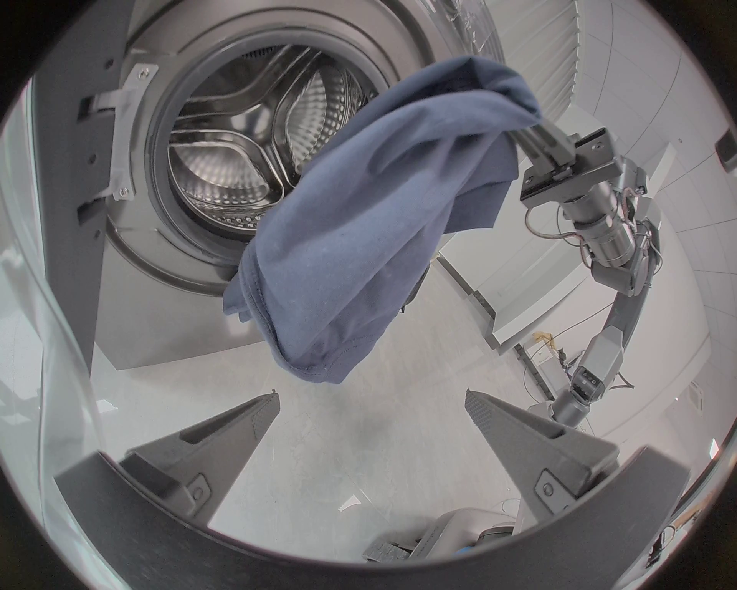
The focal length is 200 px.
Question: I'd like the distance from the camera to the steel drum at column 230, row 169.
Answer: It's 36.5 cm away.

